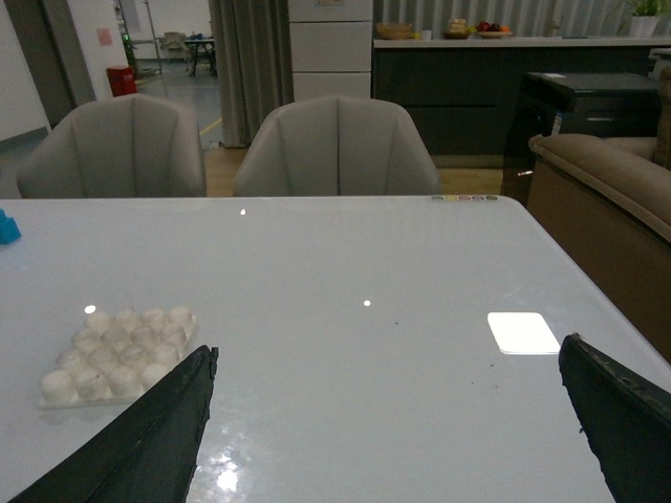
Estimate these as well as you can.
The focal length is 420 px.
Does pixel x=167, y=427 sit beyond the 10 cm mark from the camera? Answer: No.
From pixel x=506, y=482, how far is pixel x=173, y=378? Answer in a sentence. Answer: The distance separating pixel x=506, y=482 and pixel x=173, y=378 is roughly 35.3 cm.
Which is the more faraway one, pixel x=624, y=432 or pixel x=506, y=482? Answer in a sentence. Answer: Between pixel x=624, y=432 and pixel x=506, y=482, the object deeper in the scene is pixel x=506, y=482.
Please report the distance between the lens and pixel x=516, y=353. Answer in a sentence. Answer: Seen from the camera, pixel x=516, y=353 lies at a depth of 47.7 cm.
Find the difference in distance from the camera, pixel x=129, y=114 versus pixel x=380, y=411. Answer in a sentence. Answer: Relative to the camera, pixel x=129, y=114 is deeper than pixel x=380, y=411 by 66.8 cm.
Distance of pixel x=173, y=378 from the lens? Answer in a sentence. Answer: As far as I can tell, pixel x=173, y=378 is 8.5 cm from the camera.
